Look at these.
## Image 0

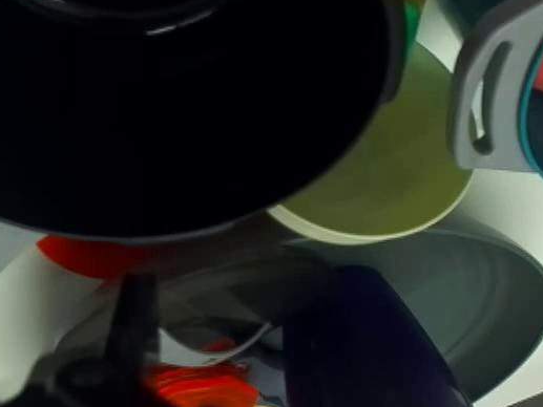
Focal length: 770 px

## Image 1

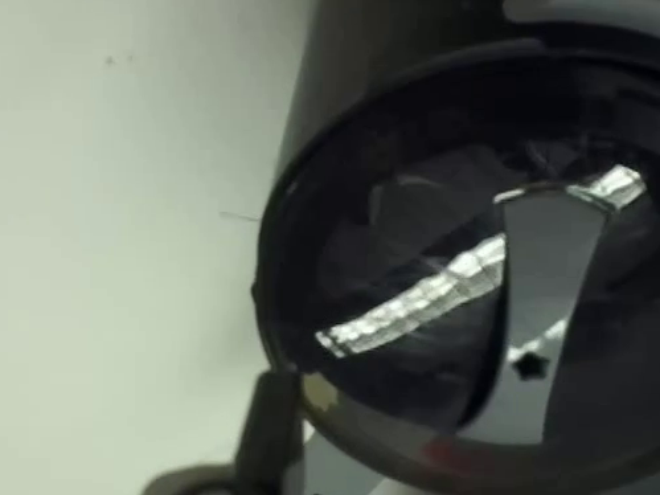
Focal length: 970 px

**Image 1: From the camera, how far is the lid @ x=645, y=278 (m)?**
Approx. 0.182 m.

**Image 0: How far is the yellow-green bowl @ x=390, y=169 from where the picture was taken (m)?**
Approx. 0.241 m.

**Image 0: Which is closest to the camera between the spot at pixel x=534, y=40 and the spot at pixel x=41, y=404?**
The spot at pixel x=41, y=404.

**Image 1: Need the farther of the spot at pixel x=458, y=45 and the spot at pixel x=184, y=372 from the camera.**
The spot at pixel x=184, y=372.

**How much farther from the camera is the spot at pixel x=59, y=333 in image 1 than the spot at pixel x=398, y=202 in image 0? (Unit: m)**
0.098 m.

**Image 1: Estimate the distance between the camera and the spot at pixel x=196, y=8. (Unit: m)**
Approx. 0.260 m.

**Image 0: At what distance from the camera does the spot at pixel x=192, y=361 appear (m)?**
Approx. 0.323 m.

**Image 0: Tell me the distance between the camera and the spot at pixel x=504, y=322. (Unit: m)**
Approx. 0.391 m.

